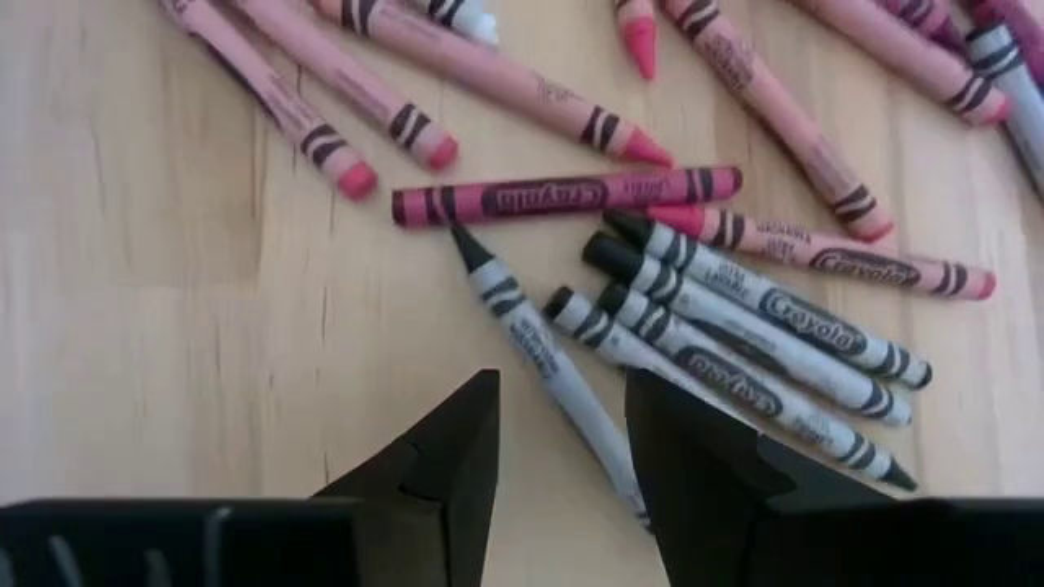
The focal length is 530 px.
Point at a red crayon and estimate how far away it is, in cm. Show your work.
Pixel: (480, 203)
Endpoints: (392, 209), (742, 182)
Size in pixels = √((742 − 392)² + (209 − 182)²) = 351 px
Actual size ≈ 8.1 cm
Depth = focal length × actual size / size in pixels = 530 × 8.1 / 351 = 12.2 cm
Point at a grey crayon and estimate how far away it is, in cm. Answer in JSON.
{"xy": [632, 268], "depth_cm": 11.8}
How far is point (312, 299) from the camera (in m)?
0.115
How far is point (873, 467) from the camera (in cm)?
12.4
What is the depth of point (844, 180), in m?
0.128
